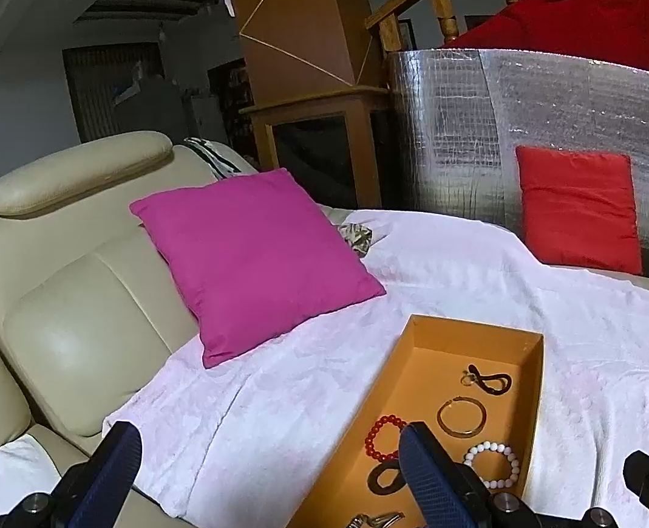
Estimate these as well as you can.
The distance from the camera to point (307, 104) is 1121 millimetres.
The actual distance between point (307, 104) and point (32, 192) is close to 837 millimetres.
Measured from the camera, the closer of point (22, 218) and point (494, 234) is point (22, 218).
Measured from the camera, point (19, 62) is 2679 millimetres away.
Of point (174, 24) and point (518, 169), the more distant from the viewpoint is point (174, 24).
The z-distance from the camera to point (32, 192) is 580 millimetres.
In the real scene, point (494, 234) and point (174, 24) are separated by 5273 millimetres, point to point.
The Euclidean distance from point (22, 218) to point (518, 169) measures 1389 millimetres.
